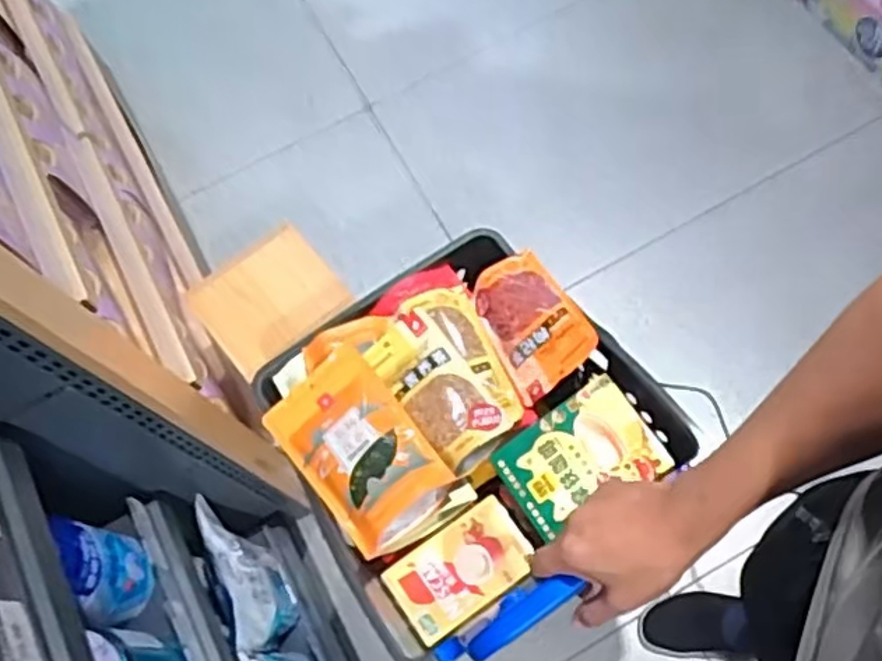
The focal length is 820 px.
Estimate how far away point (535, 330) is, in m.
0.97
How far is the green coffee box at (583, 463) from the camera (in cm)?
91.9
